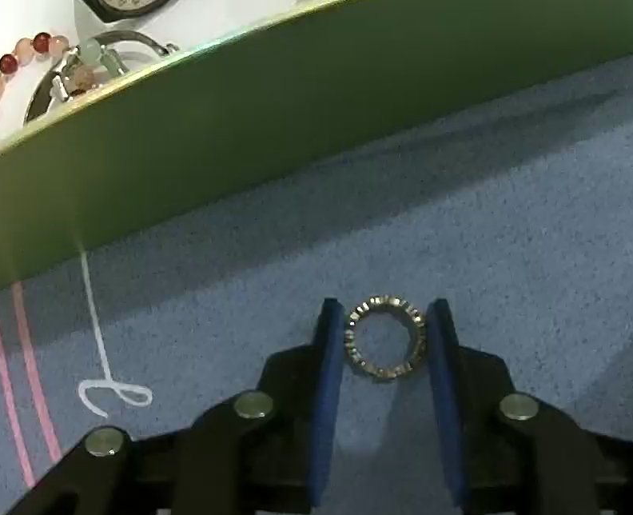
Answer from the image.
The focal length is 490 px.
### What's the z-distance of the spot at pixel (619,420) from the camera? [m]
Looks like 0.122 meters.

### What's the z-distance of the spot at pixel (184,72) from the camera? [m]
Looks like 0.072 meters.

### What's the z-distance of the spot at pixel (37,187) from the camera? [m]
Looks like 0.091 meters.

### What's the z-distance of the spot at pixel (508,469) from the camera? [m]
Looks like 0.070 meters.

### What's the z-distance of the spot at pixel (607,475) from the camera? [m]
Looks like 0.065 meters.

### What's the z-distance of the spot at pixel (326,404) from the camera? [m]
Looks like 0.088 meters.

